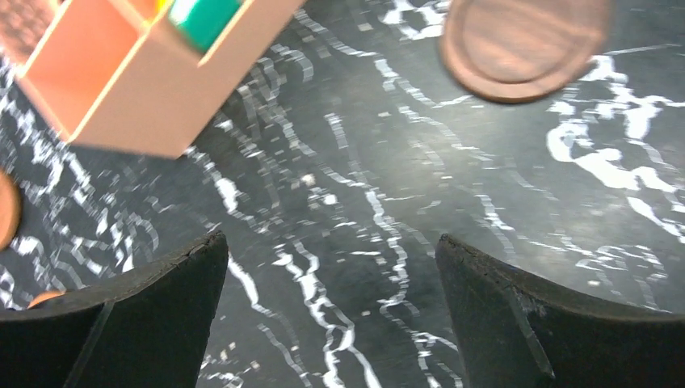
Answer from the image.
Relative to the plain orange-brown round wooden coaster at pixel (519, 44), is the gripper on the right?
no
As the image shows it, is the peach plastic desk organiser at pixel (127, 92) left or right of the plain orange-brown round wooden coaster at pixel (519, 44)?
left
Would a 5.3 cm forward shift leave the gripper's fingertips beyond the peach plastic desk organiser at pixel (127, 92)?
no
If the gripper moves 17 cm forward, will its fingertips undershoot the plain orange-brown round wooden coaster at pixel (519, 44)?
no
